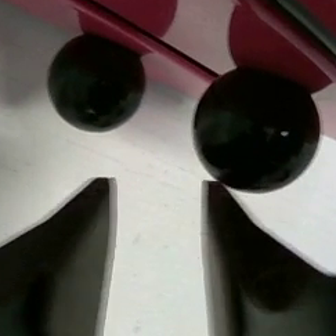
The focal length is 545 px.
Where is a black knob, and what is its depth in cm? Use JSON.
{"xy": [257, 130], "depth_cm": 12.0}
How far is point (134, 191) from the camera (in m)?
0.249
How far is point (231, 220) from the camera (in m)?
0.109
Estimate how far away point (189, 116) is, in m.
0.264
